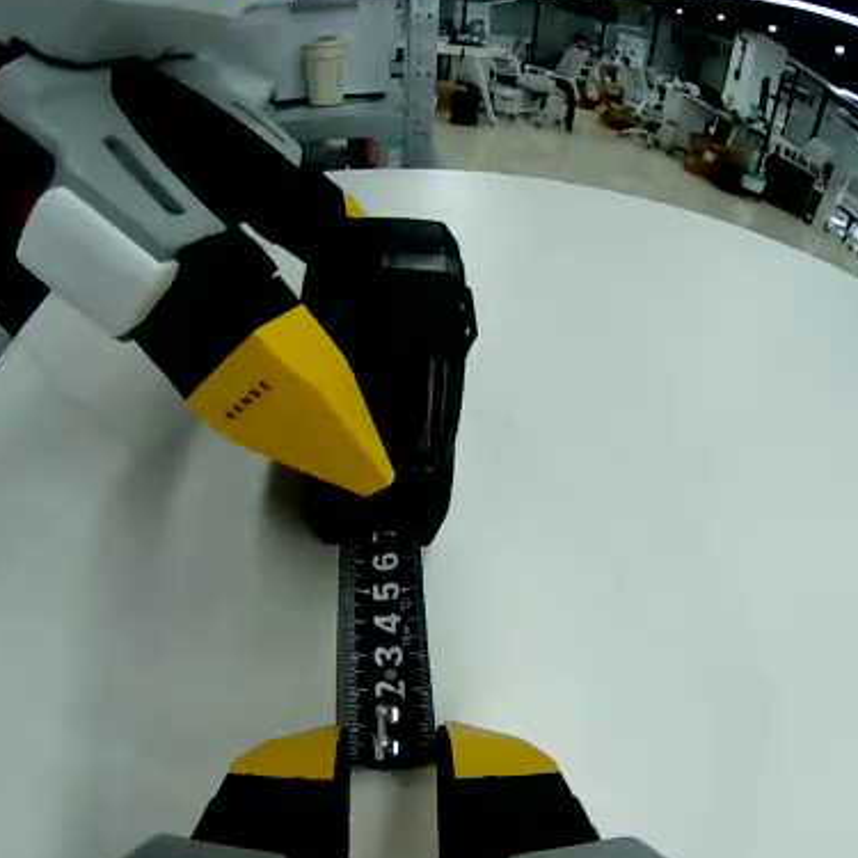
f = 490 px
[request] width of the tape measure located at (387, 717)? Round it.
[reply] 2 centimeters
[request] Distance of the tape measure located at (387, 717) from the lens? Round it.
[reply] 11 centimeters
